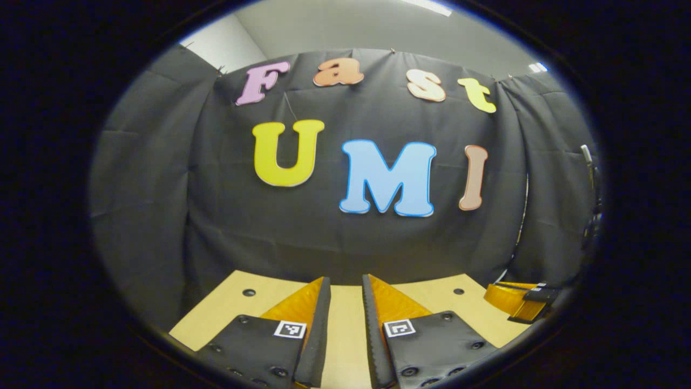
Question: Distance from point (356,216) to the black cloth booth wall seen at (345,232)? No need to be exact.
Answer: 9 cm

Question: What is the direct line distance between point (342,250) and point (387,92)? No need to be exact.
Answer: 76 cm

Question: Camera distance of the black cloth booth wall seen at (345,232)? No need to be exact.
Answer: 65 cm

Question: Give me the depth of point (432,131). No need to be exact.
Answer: 57 cm

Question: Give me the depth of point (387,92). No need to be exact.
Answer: 56 cm

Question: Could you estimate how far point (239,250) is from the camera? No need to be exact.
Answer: 68 cm

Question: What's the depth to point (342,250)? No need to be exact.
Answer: 66 cm

